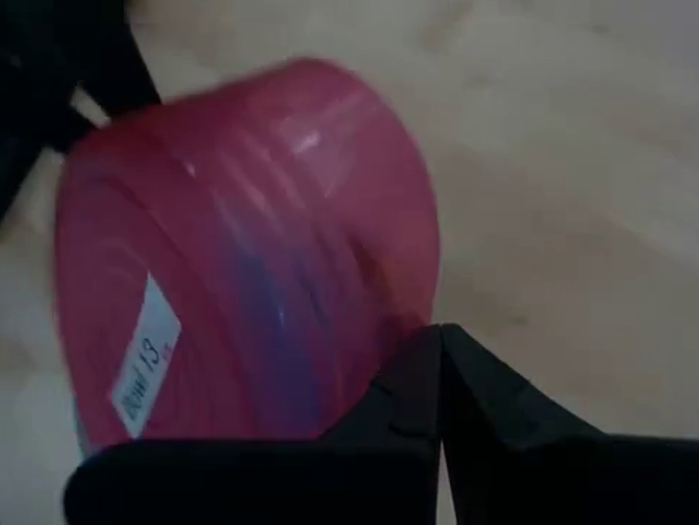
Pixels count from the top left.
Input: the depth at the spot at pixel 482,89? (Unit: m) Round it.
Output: Roughly 0.29 metres.
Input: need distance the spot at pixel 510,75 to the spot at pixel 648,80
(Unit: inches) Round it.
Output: roughly 3 inches
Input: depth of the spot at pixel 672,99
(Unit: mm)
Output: It's about 240 millimetres away.
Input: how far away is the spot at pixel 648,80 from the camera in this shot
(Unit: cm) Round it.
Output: I'd say 25 centimetres.
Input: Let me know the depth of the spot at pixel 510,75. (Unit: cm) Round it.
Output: I'd estimate 29 centimetres.
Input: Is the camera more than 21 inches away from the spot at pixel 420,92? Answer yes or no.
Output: No.
